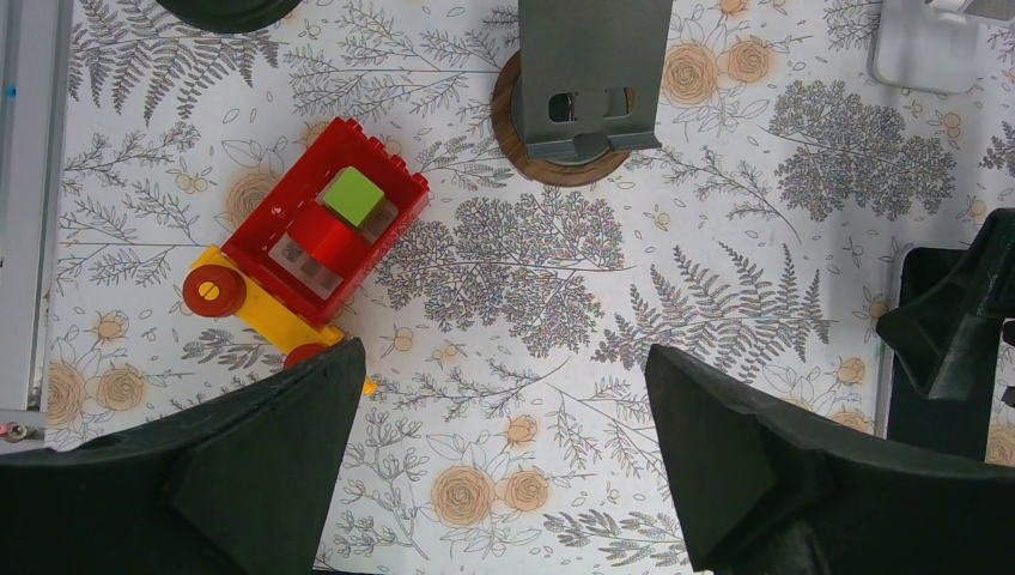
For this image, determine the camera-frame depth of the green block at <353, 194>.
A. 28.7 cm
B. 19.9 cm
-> A
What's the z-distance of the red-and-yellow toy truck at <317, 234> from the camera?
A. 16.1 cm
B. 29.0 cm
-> B
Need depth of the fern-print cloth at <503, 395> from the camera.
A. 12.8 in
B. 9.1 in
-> A
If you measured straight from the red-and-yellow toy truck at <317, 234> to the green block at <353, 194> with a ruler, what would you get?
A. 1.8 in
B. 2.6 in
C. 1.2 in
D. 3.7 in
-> C
